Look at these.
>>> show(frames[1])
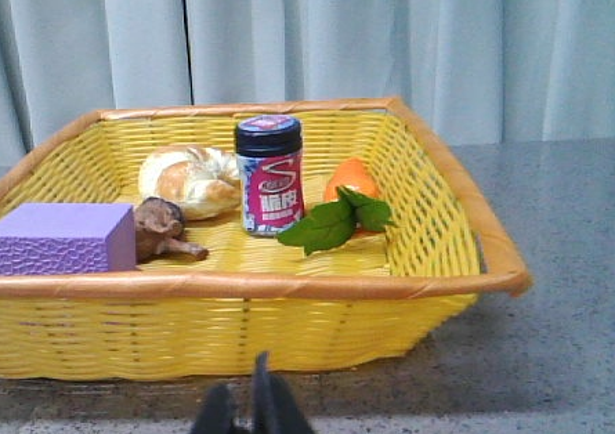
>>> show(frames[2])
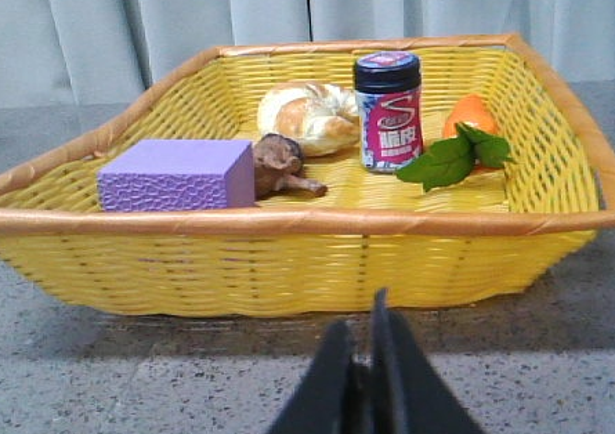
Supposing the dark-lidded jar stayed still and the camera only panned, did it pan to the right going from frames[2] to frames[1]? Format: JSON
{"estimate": "yes"}
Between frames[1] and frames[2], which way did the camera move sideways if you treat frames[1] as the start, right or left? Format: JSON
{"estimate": "left"}
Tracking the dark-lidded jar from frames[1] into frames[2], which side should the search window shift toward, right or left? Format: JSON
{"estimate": "right"}
